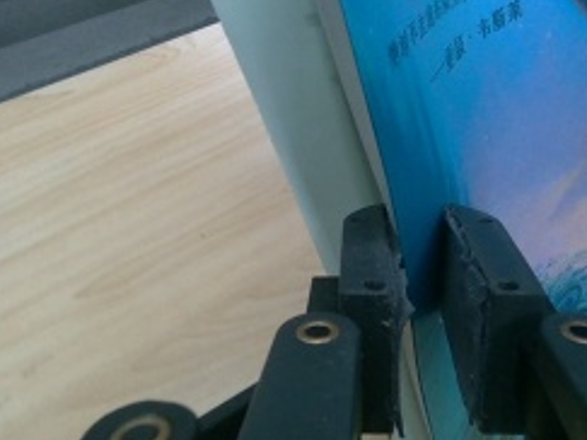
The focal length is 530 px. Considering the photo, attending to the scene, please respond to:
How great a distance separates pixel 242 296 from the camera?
28.1 centimetres

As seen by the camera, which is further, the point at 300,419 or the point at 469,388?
the point at 469,388

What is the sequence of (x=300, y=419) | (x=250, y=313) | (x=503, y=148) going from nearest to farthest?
(x=300, y=419), (x=503, y=148), (x=250, y=313)

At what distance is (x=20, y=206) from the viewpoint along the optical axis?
33.3cm

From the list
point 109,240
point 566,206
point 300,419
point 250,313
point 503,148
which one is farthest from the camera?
point 109,240

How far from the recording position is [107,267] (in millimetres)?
300

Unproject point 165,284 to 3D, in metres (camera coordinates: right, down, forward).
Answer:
(-0.067, 0.034, 0.290)

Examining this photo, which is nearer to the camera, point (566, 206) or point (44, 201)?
point (566, 206)

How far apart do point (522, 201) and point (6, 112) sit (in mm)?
368

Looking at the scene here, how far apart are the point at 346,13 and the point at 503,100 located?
0.05m

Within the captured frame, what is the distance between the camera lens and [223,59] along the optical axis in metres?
0.41

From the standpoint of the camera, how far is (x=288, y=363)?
6.4cm

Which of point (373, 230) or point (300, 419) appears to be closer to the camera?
point (300, 419)

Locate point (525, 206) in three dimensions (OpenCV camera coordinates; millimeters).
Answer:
(64, -4, 137)

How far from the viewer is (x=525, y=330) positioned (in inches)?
2.78

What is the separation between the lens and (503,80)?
0.382ft

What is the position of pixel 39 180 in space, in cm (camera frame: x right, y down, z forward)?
(-15.4, -2.5, 34.6)

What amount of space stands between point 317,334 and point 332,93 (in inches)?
1.82

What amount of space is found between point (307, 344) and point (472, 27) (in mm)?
74

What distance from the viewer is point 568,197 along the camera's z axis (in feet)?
0.49

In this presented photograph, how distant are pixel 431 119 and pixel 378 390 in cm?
5.1

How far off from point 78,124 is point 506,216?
1.052ft

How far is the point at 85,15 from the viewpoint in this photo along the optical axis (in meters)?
1.55
